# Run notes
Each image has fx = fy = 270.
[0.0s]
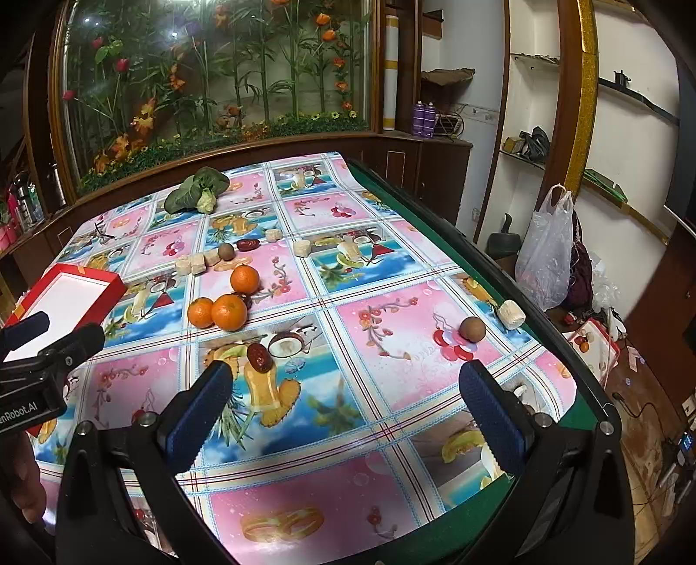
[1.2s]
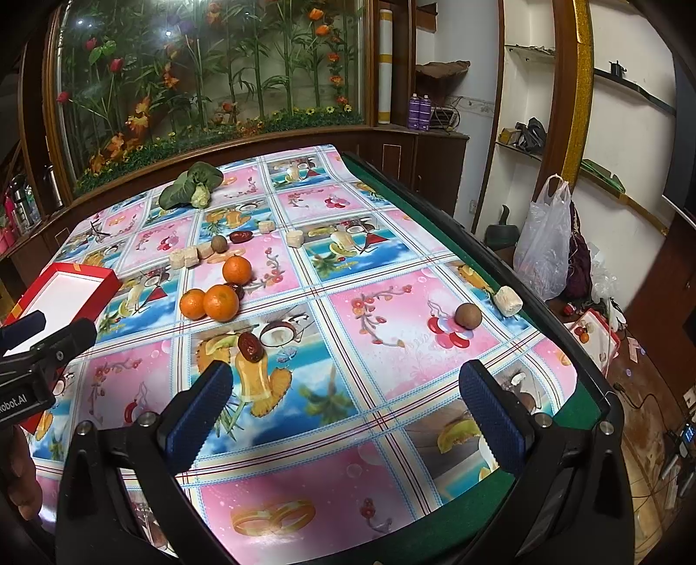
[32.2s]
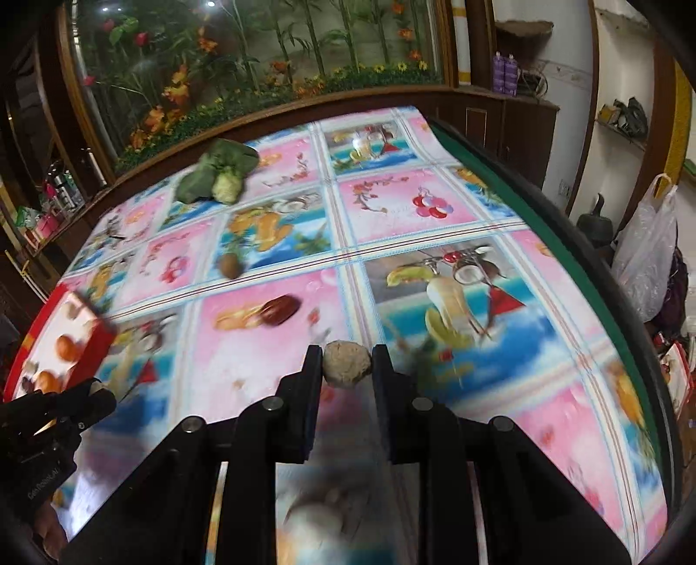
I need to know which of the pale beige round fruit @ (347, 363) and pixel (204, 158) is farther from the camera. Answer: pixel (204, 158)
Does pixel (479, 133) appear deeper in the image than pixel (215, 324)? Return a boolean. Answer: true
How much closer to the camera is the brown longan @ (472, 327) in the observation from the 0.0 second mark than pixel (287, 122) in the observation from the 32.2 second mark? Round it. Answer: 0.72 m
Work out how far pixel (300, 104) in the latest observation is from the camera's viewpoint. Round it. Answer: 0.88 m
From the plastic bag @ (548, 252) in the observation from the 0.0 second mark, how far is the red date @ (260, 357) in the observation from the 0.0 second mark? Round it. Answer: 0.95 m
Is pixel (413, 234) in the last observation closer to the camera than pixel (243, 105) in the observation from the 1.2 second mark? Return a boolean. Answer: true
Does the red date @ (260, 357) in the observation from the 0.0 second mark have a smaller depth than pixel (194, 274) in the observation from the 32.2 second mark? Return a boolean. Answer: true
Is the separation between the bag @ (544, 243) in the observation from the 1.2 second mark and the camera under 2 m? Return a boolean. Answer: true
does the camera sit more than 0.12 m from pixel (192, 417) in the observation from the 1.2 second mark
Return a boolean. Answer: false
